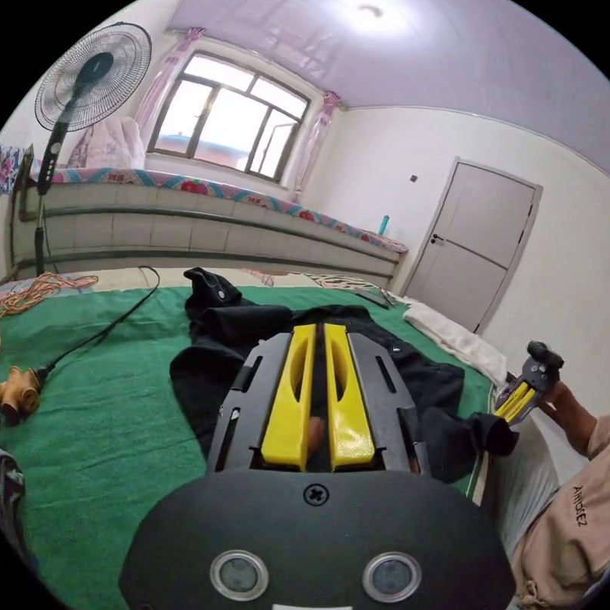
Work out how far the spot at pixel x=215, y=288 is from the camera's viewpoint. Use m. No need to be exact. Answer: 0.48 meters
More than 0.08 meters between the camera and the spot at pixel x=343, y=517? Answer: no
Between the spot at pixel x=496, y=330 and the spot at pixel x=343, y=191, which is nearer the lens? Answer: the spot at pixel x=496, y=330
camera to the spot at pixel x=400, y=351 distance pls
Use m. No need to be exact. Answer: 0.53 meters
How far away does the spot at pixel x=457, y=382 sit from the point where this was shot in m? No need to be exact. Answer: 0.44 meters
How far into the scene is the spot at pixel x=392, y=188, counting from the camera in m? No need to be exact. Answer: 2.52 meters
